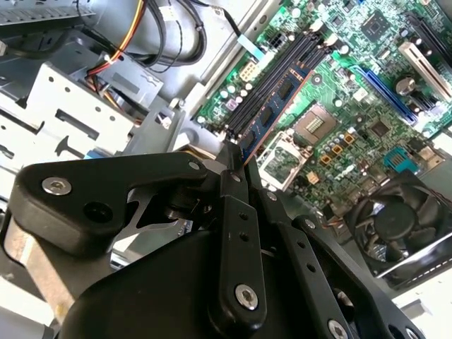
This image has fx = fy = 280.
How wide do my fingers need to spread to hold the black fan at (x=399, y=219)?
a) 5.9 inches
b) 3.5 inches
b)
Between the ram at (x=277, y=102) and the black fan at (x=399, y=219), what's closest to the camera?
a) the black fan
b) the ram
b)
